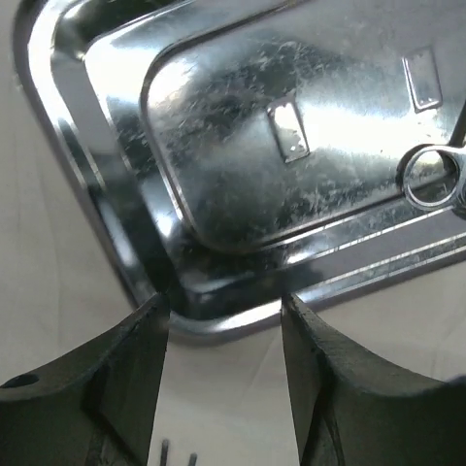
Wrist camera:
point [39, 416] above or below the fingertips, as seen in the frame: below
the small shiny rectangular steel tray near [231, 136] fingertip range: 2.7 inches
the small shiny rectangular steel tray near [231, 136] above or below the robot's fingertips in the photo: above
